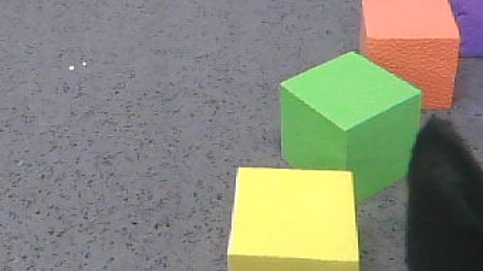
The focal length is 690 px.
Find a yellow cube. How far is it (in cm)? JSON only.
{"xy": [293, 236], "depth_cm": 32.9}
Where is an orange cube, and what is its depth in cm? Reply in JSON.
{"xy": [411, 33], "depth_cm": 46.9}
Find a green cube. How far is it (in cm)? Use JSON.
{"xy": [350, 115], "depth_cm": 40.0}
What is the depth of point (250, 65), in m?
0.567
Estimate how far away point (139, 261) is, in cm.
40.6
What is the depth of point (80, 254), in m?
0.415
